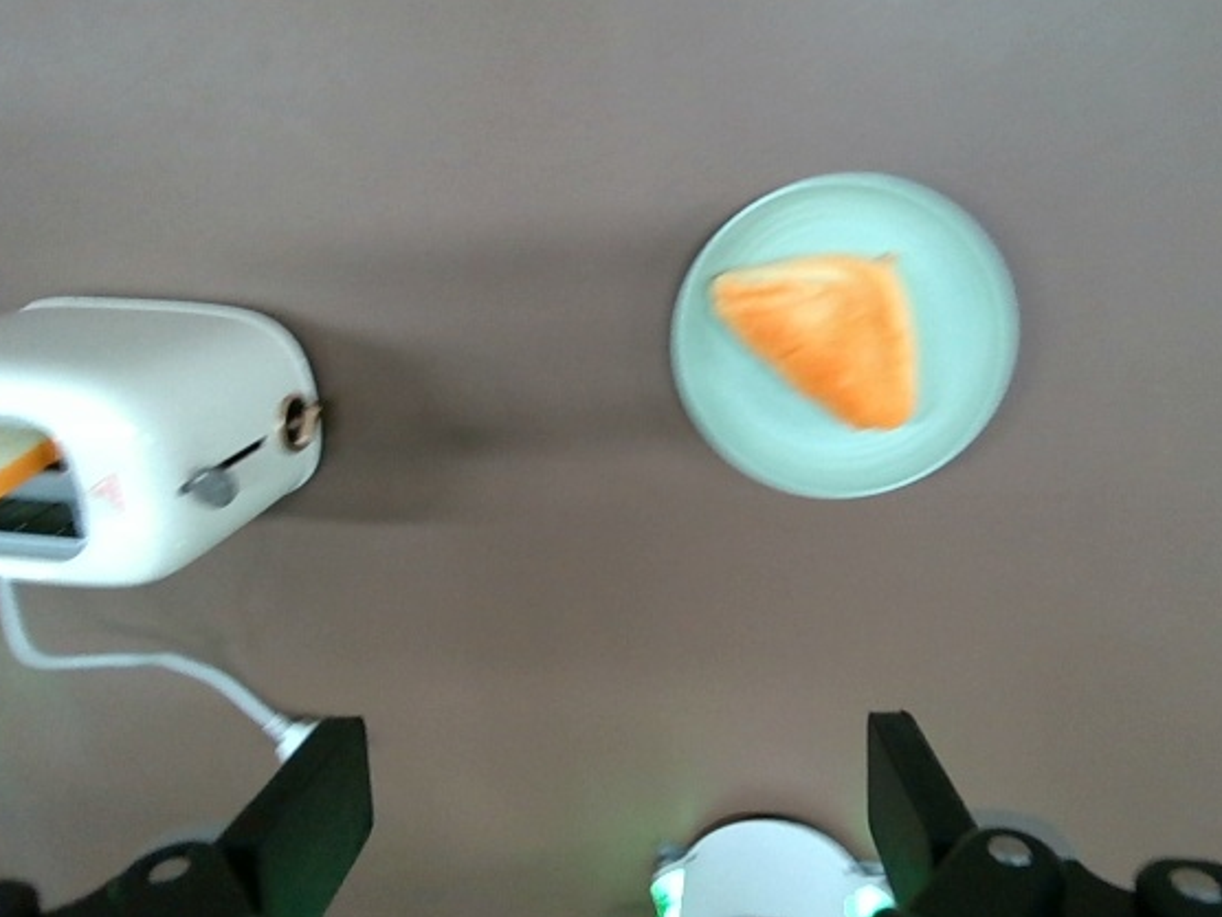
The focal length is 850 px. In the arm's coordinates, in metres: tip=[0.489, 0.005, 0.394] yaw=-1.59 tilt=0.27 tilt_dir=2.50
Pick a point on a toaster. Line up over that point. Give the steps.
Toaster: pixel (132, 416)
Spot straight below the gripper: (764, 294)
Offset right in the picture ≈ -0.322 m
Offset up in the picture ≈ -0.041 m
Picture right, in the arm's axes = (cos(yaw), sin(yaw)) = (cos(-1.59), sin(-1.59)) = (-0.019, -1.000)
Picture up, in the arm's axes = (-sin(yaw), cos(yaw)) = (1.000, -0.019)
Move = offset right × picture right + offset up × picture up = -0.322 × (-0.019, -1.000) + (-0.041) × (1.000, -0.019) = (-0.035, 0.323) m
Target = tip + move = (0.489, 0.005) + (-0.035, 0.323) = (0.454, 0.328) m
Length of the move = √((-0.035)² + 0.323²) = 0.325 m
Lined up before moving (within 0.02 m)? 0.325 ≥ 0.02, so no
